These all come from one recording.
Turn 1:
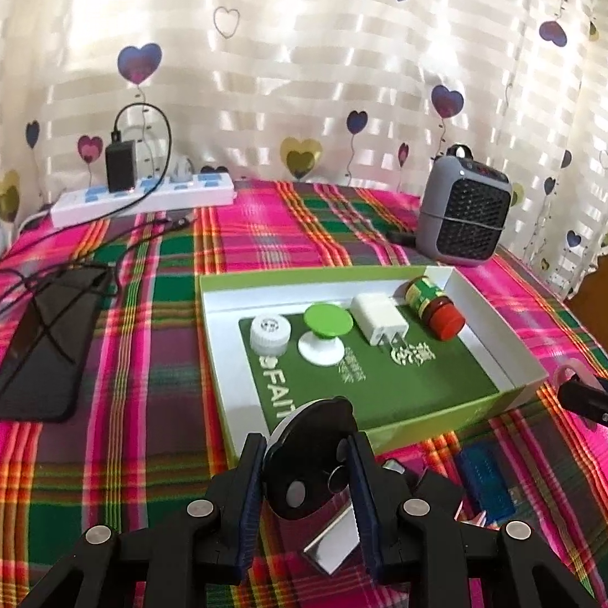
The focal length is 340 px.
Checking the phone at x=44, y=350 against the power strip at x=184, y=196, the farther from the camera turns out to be the power strip.
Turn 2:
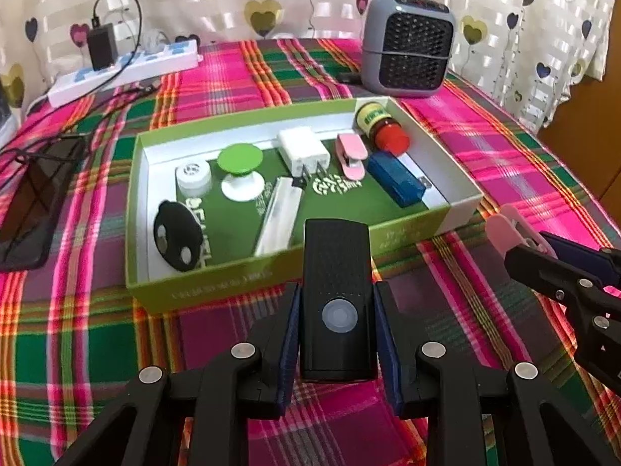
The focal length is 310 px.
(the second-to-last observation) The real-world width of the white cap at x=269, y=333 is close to 2.7 cm.
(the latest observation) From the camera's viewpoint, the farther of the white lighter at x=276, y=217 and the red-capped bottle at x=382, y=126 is the red-capped bottle.
